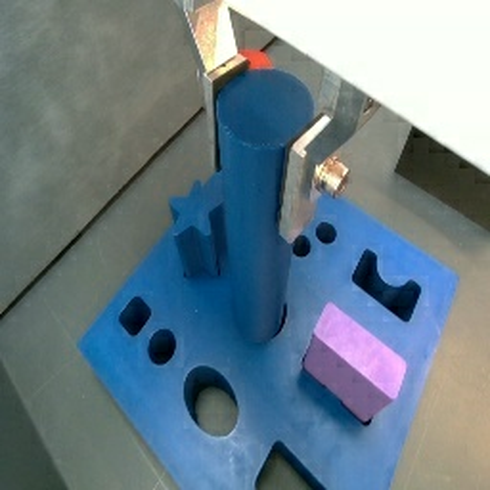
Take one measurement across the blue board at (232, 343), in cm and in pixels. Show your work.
True size: about 28.1 cm
Edge pixels: (81, 343), (437, 343)
Size in the image = 437 - 81 = 356 px
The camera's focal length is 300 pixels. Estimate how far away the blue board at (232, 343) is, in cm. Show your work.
Depth = focal length * true size / size in the image = 300 * 28.1 / 356 = 23.7 cm
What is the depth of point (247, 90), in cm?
13.2
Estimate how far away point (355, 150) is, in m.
0.39
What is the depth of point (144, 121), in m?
0.38
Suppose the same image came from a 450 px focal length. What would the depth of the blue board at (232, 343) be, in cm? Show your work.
Depth = focal length * true size / size in the image = 450 * 28.1 / 356 = 35.5 cm
